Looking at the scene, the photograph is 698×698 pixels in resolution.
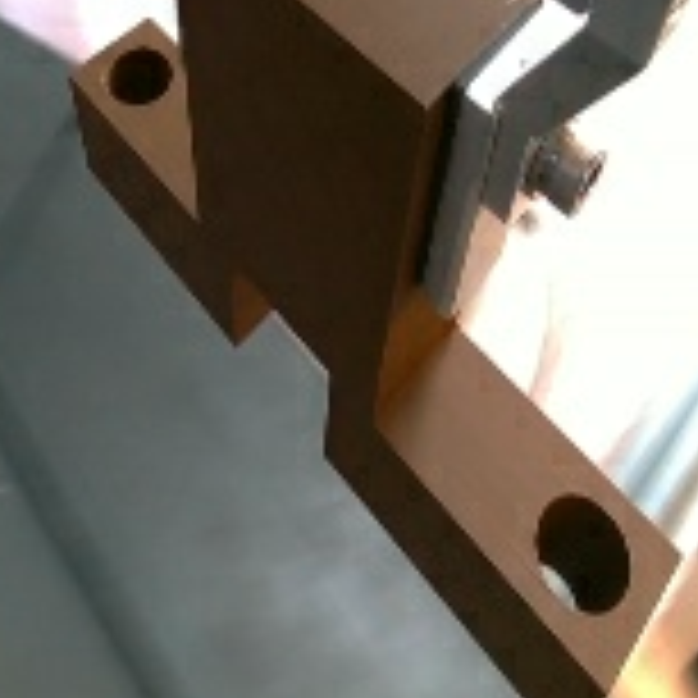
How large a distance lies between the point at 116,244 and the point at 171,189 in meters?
0.42

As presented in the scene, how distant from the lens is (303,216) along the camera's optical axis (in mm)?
139

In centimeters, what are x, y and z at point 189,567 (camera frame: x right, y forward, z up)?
(-10.5, 46.6, -10.7)

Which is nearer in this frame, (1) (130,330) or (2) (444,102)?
(2) (444,102)

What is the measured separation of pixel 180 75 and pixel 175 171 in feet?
0.10

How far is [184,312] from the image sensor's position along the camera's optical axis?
553mm

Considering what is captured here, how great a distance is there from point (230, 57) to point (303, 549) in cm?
37.5

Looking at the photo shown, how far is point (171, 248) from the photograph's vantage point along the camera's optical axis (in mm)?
198

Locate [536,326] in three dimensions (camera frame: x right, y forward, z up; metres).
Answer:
(0.129, 0.512, 0.013)

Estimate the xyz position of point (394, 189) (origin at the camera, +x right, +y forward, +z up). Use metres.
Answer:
(0.007, 0.115, 0.019)

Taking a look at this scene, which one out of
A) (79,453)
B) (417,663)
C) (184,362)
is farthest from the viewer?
(184,362)

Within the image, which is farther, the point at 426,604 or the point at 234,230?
the point at 426,604

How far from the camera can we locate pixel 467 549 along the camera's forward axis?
154 mm

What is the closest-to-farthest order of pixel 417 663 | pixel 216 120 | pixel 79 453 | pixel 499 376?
1. pixel 216 120
2. pixel 499 376
3. pixel 417 663
4. pixel 79 453

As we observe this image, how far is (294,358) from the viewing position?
0.55 meters

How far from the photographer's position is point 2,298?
54.1 centimetres

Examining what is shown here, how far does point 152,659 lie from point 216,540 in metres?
0.07

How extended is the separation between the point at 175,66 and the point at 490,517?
0.13 meters

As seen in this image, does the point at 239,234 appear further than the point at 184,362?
No

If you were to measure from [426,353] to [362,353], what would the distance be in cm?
2.5

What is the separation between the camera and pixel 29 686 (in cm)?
37.0

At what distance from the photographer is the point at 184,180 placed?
0.608 ft

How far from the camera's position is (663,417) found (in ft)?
1.57
